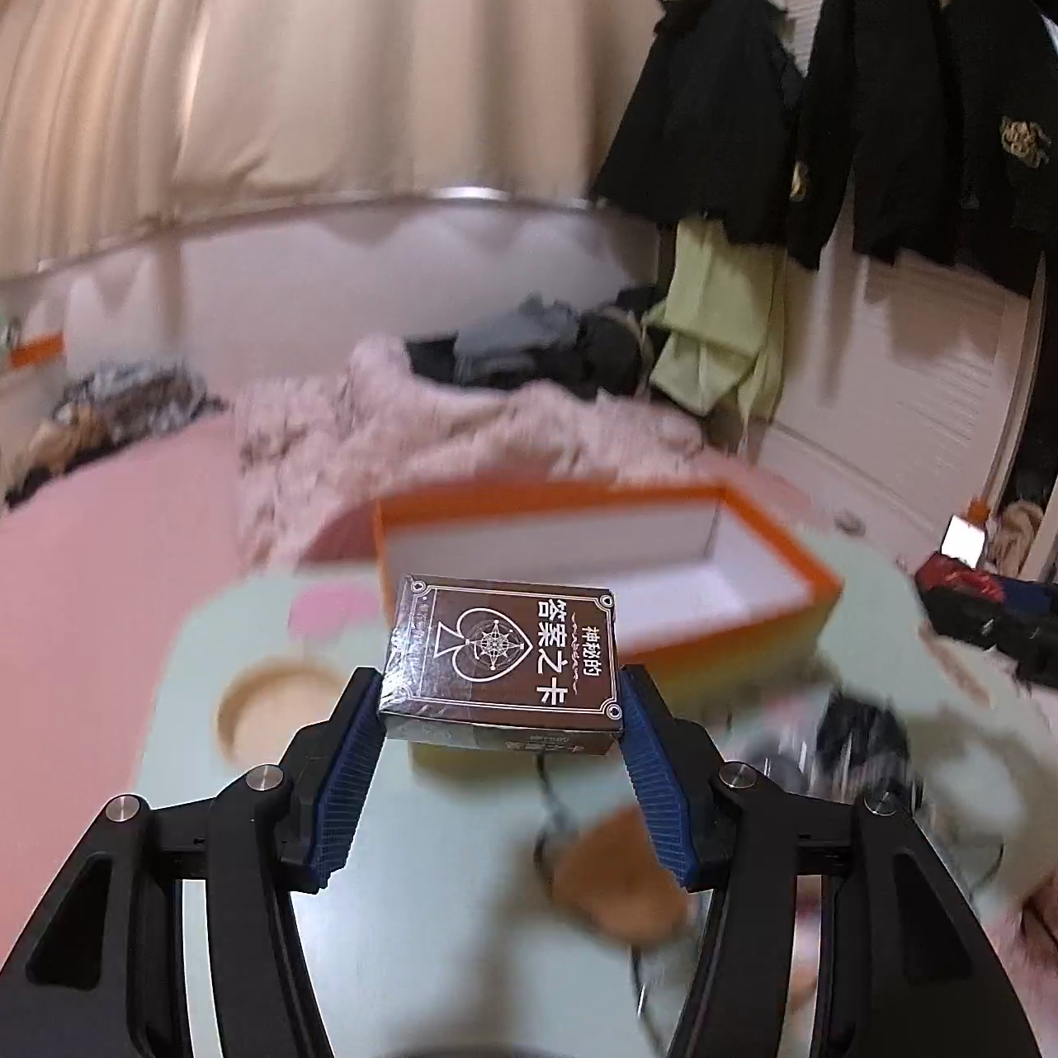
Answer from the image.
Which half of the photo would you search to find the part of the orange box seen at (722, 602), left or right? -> right
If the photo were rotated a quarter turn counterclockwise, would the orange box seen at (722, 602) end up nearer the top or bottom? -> top
